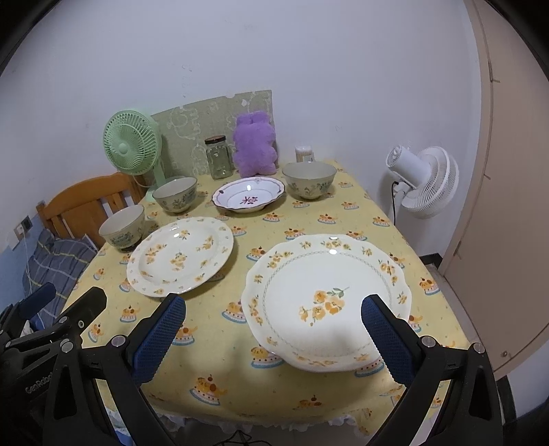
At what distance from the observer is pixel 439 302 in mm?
227

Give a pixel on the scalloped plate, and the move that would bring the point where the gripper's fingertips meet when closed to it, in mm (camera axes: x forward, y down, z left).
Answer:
[326,295], offset (143, 45, -71)

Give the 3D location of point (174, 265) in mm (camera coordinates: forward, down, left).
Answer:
(350, 54, 178)

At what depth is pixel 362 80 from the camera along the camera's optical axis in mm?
564

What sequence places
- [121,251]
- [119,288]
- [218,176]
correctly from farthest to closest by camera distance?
[218,176], [121,251], [119,288]

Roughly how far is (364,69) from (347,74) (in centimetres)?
7.8

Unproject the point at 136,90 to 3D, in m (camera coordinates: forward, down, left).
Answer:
(0.524, -0.542, 0.511)

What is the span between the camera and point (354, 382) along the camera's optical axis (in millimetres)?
174

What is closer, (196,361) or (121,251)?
(196,361)

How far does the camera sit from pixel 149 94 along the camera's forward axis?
1.796ft

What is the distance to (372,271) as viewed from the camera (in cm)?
28.0

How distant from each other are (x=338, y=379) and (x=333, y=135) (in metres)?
0.749

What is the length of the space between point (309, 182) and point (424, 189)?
1.529 ft

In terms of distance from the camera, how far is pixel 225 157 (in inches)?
25.58

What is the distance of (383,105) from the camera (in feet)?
2.019

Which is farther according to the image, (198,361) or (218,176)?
(218,176)

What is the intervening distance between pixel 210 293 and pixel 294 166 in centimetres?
37.2

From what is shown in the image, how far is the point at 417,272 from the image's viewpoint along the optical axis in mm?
281
